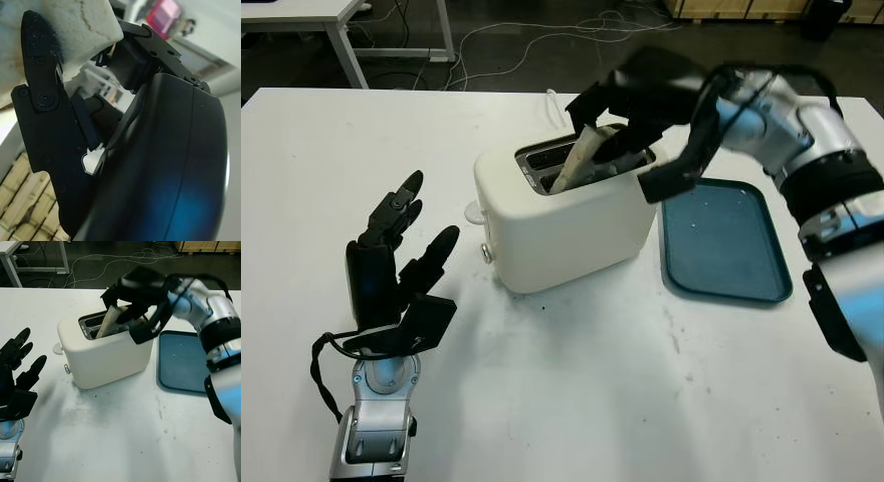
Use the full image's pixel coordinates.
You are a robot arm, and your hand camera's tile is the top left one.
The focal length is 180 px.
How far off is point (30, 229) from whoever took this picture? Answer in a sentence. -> Point (30, 229) sits 274 centimeters from the camera.
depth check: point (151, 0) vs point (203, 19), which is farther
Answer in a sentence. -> Seen from the camera, of point (151, 0) and point (203, 19) the further one is point (203, 19).
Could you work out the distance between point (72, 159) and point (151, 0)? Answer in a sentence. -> The 3D distance between point (72, 159) and point (151, 0) comes to 150 centimeters.
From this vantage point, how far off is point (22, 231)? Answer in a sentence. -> From where the picture was taken, point (22, 231) is about 270 centimeters away.
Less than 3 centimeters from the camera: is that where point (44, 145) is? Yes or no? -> no
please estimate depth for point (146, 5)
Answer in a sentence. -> In this image, the depth of point (146, 5) is roughly 123 centimeters.
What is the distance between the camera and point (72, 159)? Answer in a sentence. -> Along the camera's viewing axis, point (72, 159) is 7 centimeters out.
